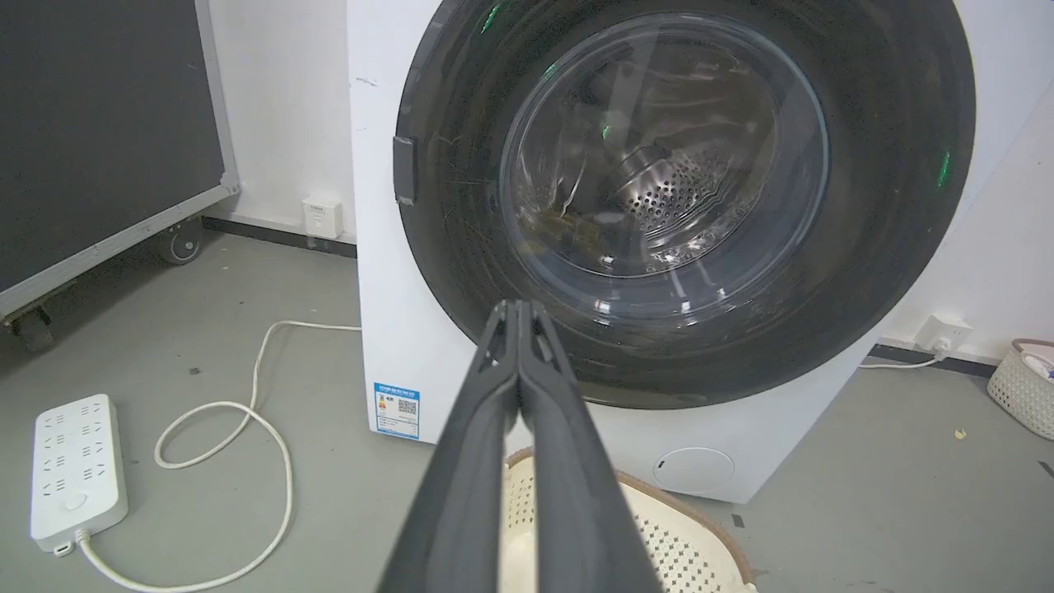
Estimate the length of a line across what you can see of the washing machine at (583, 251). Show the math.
Physical size ≈ 56.9 cm
Opposite edges: (358, 251), (935, 251)
Size in the image = 935 - 358 = 577 px
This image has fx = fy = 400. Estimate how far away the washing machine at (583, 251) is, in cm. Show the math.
Depth = focal length * physical size / size in the image = 400 * 56.9 / 577 = 39.4 cm
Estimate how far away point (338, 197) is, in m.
1.07
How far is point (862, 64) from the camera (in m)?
0.30
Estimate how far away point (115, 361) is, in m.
0.73
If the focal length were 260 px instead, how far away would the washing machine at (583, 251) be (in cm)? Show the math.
Depth = focal length * physical size / size in the image = 260 * 56.9 / 577 = 25.6 cm
